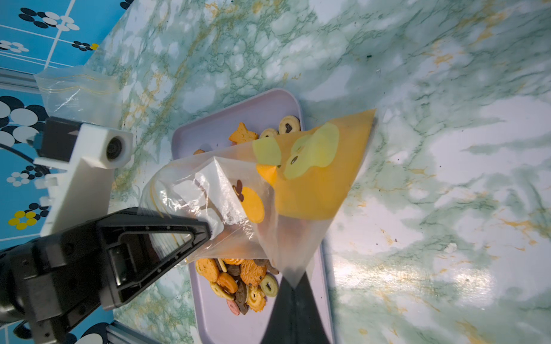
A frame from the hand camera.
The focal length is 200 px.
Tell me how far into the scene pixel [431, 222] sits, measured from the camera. Estimated at 17.9 centimetres.
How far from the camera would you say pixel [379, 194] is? 20.1 centimetres, roughly.
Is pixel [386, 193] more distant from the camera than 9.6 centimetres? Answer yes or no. yes
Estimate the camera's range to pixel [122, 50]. 45.6 centimetres from the camera.
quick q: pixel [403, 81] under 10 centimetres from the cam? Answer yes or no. no
